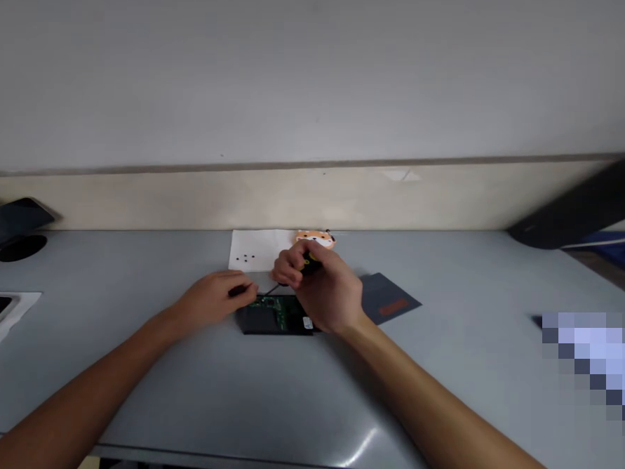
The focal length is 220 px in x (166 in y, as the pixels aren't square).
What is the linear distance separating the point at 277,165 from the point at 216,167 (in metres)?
0.097

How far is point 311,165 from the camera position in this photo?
1.154 feet

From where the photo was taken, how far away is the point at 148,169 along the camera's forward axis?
0.901 ft

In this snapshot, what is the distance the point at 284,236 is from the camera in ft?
1.459

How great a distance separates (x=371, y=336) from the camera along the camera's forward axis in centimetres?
24.2

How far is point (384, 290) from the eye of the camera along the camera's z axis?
376mm

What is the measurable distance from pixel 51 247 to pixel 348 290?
0.569 m

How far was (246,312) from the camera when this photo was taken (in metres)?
0.298

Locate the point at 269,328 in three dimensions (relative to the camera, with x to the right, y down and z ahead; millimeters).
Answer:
(-59, 168, 304)

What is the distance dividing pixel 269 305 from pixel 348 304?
0.146m

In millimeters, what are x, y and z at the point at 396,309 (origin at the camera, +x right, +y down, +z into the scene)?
(101, 129, 353)

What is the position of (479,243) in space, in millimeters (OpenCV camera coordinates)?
(287, 19, 540)

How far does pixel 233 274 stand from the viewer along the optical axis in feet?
0.996

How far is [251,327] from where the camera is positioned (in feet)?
0.963

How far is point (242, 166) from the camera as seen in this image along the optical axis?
1.062 ft

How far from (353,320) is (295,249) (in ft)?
0.327
